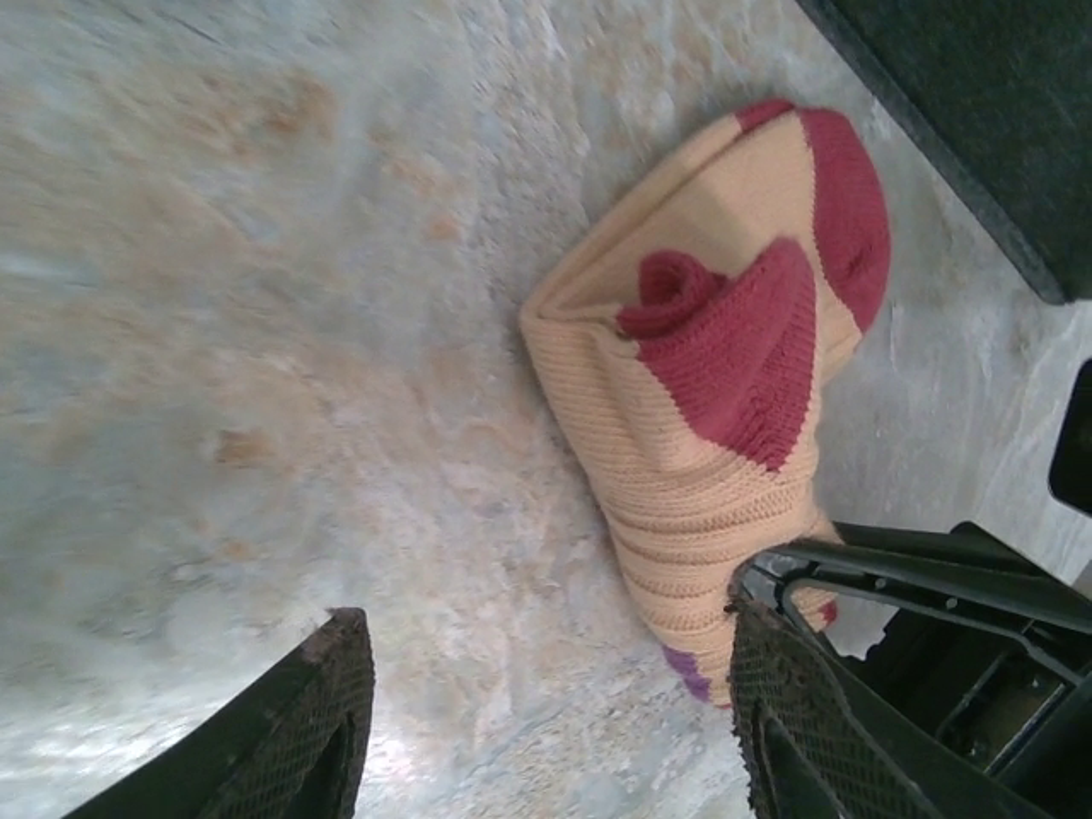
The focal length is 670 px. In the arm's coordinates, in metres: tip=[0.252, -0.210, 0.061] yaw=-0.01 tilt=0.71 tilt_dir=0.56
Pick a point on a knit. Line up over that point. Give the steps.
Knit: pixel (691, 328)
Spot straight below the gripper: (396, 545)
Error right in the picture ≈ 0.047 m
Error up in the picture ≈ 0.044 m
Picture right, in the arm's axes = (cos(yaw), sin(yaw)) = (cos(-0.01), sin(-0.01)) = (1.000, -0.010)
Picture up, in the arm's axes = (-sin(yaw), cos(yaw)) = (0.010, 1.000)
Move = error right · picture right + error up · picture up = 0.047 · (1.000, -0.010) + 0.044 · (0.010, 1.000) = (0.047, 0.044) m
New position = tip + move = (0.252, -0.210) + (0.047, 0.044) = (0.299, -0.166) m
Length of the move = √(0.047² + 0.044²) = 0.064 m
Already lined up (within 0.02 m)? 0.064 ≥ 0.02, so no
